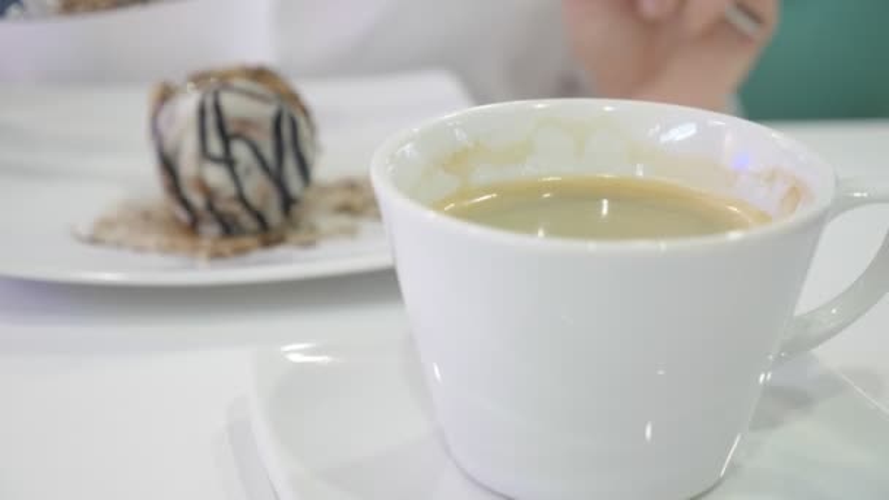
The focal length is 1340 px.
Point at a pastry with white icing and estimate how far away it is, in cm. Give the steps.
Location: (233, 149)
Edge pixels: (203, 72), (265, 233)
Size in the image = sqrt((265 - 203)^2 + (233 - 72)^2) = 173 px
Actual size ≈ 6.5 cm
Distance from the camera = focal length * actual size / size in the image = 1340 * 6.5 / 173 = 50.3 cm
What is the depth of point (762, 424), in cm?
37.4
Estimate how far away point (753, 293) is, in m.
0.335
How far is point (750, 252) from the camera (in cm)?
32.9
